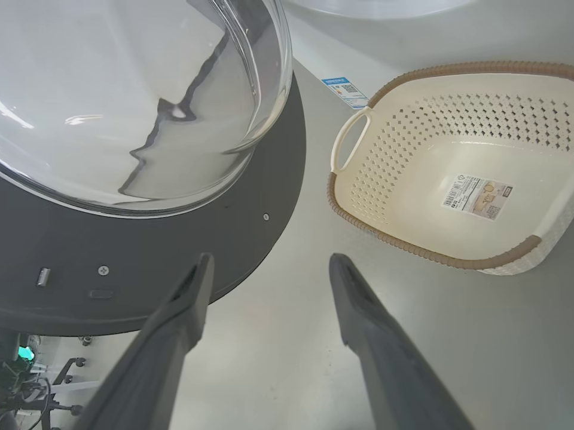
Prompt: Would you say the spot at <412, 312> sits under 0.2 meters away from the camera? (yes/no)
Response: no

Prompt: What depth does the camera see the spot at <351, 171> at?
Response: Approximately 46.8 centimeters.

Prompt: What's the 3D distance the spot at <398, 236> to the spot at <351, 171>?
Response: About 12.2 centimeters, straight-line.

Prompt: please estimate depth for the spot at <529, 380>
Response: I'd estimate 31.9 centimeters.

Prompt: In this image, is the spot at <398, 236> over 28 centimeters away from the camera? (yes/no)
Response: yes

